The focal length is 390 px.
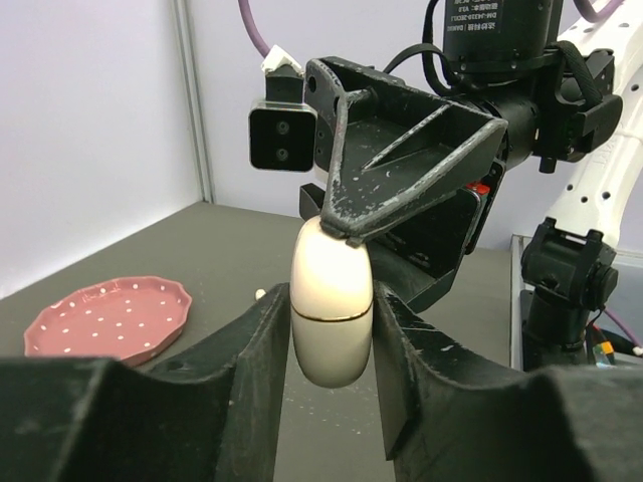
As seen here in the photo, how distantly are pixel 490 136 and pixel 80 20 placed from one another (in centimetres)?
77.3

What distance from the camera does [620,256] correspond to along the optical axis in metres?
0.676

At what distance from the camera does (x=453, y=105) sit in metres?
0.150

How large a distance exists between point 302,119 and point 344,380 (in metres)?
0.165

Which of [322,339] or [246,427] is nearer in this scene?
[246,427]

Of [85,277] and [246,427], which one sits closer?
[246,427]

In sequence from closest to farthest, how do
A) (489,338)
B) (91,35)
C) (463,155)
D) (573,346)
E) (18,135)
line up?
(463,155), (573,346), (489,338), (18,135), (91,35)

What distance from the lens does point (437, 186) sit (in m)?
0.128

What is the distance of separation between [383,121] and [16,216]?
0.675 metres

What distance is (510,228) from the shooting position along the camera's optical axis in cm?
76.5

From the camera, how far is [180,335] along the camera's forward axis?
1.657 ft

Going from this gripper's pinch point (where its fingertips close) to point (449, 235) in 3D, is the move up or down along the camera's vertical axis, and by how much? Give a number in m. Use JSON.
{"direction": "up", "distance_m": 0.022}

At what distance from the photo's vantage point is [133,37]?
0.745 meters

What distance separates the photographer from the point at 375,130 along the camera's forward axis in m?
0.163

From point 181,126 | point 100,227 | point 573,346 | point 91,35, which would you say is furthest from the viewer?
point 181,126

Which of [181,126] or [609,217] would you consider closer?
[609,217]

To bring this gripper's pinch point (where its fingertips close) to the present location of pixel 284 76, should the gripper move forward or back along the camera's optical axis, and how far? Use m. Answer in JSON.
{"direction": "forward", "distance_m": 0.082}

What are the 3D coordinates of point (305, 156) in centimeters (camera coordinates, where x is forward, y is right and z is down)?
(24.4, -1.3, -5.3)

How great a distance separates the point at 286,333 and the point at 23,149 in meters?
0.676

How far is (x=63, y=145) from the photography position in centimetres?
66.0

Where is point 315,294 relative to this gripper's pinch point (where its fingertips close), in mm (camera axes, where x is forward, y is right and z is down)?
(-45, -4, -5)

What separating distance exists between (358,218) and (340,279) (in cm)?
1.9

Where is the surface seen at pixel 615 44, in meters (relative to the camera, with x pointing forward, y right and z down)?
(0.286, 0.213, -0.145)

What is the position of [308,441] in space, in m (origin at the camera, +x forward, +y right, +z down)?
(0.370, -0.017, 0.189)

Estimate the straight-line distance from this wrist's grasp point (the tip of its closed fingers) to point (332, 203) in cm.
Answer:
4.5

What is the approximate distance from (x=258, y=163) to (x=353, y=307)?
0.545 ft

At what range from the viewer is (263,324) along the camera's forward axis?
10.2 cm
